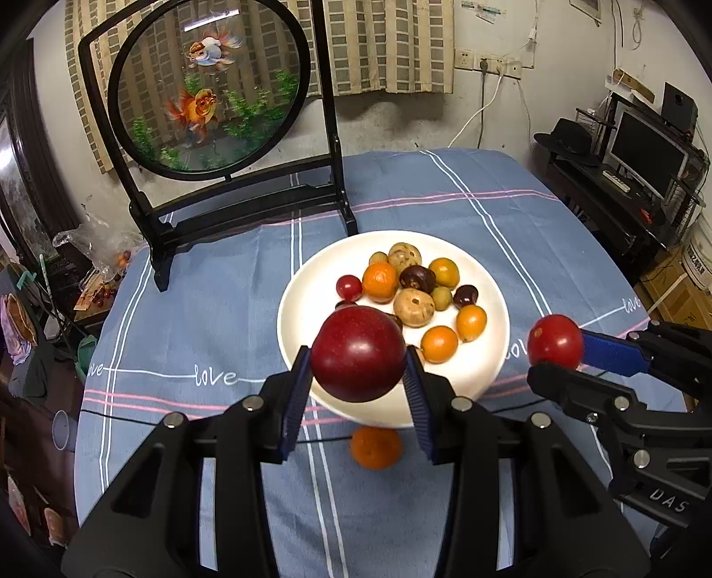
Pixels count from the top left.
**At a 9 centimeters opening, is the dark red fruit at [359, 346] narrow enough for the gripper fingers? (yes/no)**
Yes

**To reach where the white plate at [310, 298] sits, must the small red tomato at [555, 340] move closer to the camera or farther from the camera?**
farther

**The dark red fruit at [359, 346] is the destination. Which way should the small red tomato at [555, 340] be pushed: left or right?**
left

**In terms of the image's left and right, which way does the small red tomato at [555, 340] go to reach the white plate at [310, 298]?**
left

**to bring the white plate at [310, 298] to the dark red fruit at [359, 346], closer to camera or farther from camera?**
closer

